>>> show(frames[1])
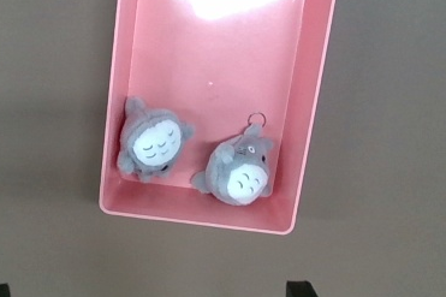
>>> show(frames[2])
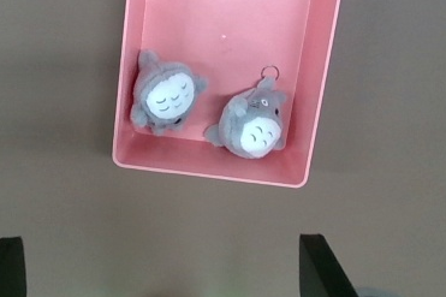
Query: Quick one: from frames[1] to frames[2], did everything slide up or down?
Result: up
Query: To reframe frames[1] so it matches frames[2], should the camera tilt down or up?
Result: down
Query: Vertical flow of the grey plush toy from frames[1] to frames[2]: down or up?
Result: up
